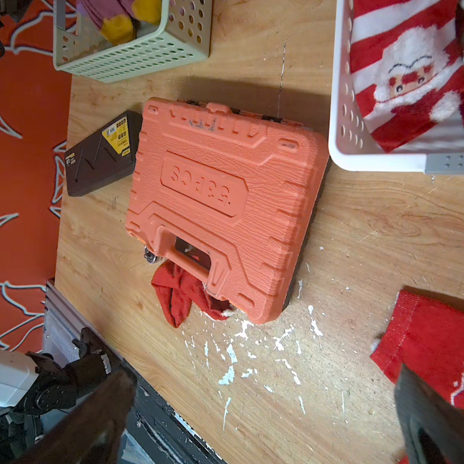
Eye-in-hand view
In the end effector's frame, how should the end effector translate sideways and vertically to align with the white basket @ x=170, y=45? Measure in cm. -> Left 12.2 cm, then up 12.7 cm
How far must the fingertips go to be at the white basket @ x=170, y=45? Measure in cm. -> Roughly 38.7 cm
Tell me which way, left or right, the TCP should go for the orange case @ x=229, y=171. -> Left
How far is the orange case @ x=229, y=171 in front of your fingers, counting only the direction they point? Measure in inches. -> Roughly 9.0 in
